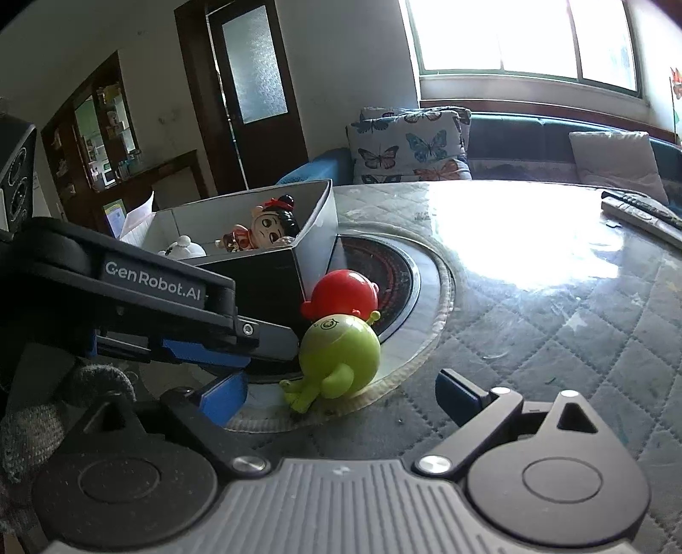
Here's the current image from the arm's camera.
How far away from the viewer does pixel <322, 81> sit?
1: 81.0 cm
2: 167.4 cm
2
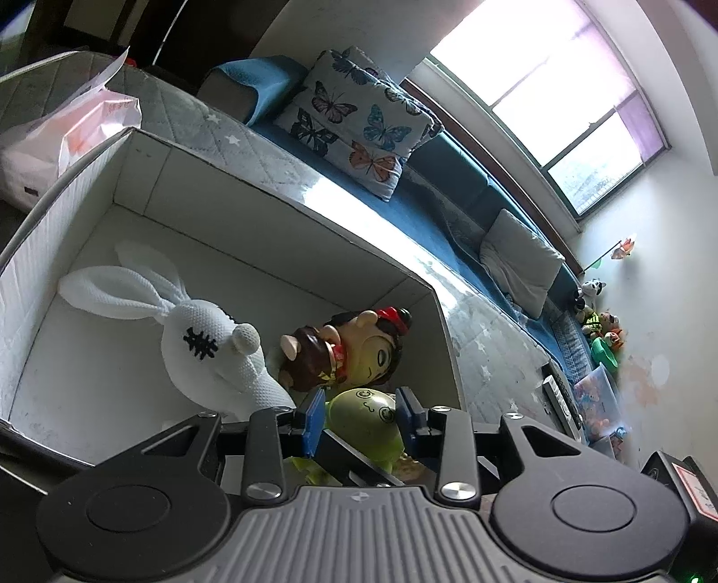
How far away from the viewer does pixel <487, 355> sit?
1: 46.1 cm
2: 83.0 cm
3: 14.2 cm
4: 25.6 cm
1
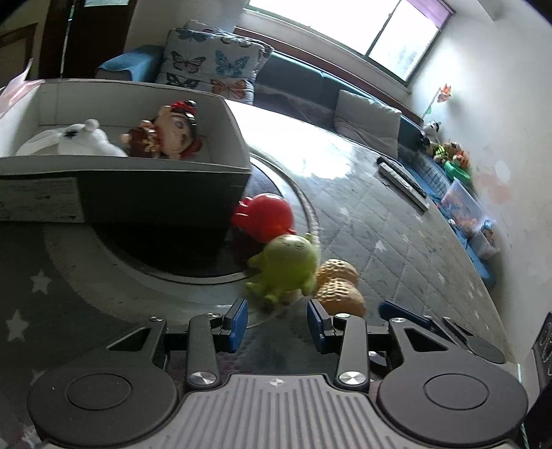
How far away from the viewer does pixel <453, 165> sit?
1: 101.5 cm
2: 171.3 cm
2
